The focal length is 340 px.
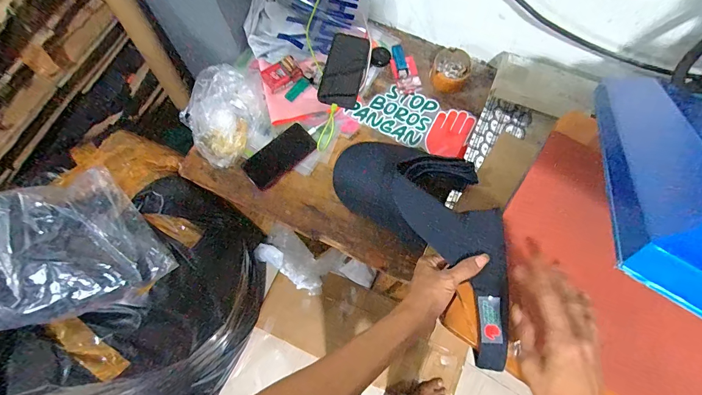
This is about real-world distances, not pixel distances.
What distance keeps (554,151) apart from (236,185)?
57.6 centimetres

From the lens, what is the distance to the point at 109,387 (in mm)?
685

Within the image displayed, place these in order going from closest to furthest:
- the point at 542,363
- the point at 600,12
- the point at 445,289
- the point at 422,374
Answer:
the point at 542,363, the point at 445,289, the point at 600,12, the point at 422,374

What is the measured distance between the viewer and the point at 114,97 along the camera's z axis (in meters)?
1.066

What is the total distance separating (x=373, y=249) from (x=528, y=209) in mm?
285

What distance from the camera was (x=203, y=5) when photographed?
103.7 cm

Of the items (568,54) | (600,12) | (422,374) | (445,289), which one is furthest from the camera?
(422,374)

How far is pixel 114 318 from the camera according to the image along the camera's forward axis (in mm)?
619

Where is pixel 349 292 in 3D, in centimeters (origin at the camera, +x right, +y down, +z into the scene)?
(-0.6, 35.0, 127.3)

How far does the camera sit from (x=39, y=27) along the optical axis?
2.630 feet

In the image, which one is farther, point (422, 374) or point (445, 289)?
point (422, 374)

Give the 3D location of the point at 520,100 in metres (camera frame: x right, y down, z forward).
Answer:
(0.348, -0.198, 0.705)

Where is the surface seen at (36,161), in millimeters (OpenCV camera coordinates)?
(-858, -97, 939)

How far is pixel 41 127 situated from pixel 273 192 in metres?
0.685

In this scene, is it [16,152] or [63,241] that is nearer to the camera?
[63,241]

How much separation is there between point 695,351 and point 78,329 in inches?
37.36

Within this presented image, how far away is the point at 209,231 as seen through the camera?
739 mm

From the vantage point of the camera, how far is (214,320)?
2.578ft

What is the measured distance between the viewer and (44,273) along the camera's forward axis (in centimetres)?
52.7

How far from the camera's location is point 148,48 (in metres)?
1.002

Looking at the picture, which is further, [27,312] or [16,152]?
[16,152]

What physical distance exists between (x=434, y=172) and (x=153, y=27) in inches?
34.52

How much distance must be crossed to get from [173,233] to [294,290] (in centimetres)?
69.1
